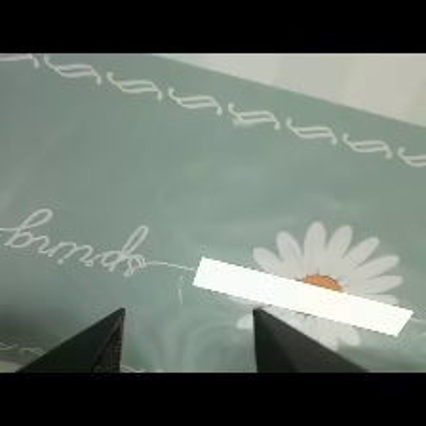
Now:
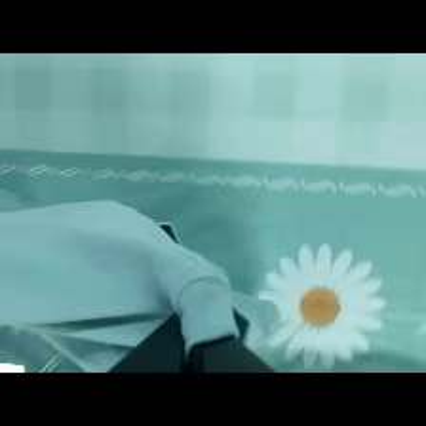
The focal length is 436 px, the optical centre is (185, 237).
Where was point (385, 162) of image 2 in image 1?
out of view
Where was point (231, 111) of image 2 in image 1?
out of view
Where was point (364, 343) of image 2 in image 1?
[355, 339]
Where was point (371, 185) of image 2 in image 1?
out of view
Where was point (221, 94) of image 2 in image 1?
out of view
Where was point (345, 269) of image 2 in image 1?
[362, 256]
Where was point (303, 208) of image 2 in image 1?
[331, 169]
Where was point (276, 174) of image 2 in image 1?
[307, 111]
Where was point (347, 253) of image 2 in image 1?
[371, 238]
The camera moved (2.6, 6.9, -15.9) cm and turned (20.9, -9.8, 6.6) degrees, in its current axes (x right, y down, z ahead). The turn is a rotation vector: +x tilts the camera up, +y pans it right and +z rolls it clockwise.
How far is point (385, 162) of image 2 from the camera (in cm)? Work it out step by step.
In image 1: out of view, so can't triangulate
Depth: about 39.7 cm
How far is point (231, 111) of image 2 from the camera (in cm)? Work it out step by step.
In image 1: out of view, so can't triangulate
Depth: about 40.9 cm
